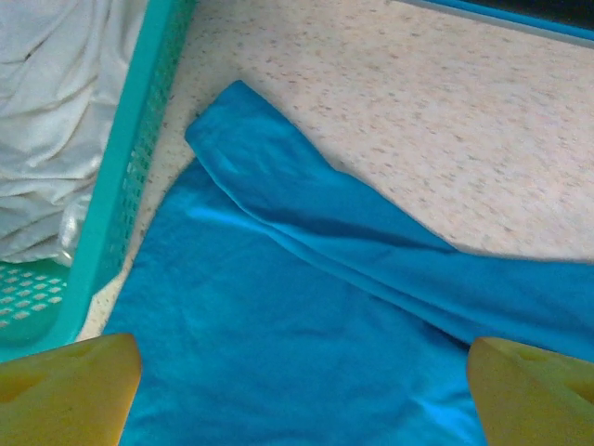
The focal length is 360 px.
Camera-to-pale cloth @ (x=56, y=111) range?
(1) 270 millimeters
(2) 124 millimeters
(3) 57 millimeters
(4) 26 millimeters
1
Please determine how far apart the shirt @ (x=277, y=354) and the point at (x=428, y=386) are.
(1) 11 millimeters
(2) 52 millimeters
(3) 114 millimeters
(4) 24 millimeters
3
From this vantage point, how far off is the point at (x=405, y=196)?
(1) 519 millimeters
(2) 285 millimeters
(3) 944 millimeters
2
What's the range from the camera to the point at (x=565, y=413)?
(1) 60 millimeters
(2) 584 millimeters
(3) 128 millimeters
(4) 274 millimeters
1
